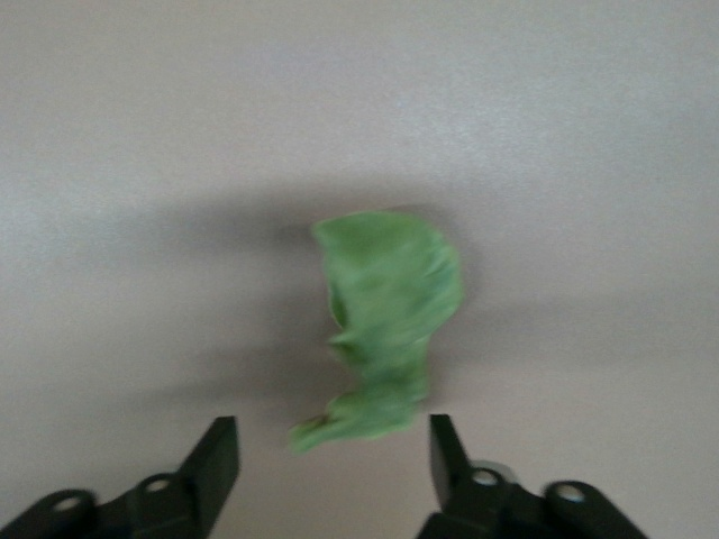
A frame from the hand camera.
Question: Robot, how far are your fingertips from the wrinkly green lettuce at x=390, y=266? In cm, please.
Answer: ~7.0 centimetres

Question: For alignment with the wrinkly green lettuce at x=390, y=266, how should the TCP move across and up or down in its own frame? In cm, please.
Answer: right 2.3 centimetres; up 5.8 centimetres

